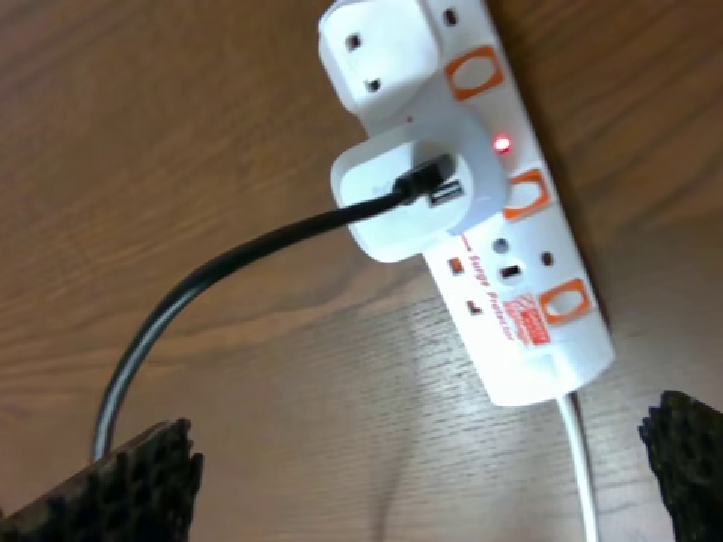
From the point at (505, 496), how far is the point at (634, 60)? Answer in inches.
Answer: Around 9.9 in.
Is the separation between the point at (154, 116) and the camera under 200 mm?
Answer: No.
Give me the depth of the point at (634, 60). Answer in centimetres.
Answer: Roughly 19.3 cm from the viewpoint.
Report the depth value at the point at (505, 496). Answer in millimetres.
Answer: About 296 mm from the camera.
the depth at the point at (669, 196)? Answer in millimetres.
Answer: I'd say 206 mm.
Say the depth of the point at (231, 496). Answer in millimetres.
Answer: It's roughly 382 mm from the lens.
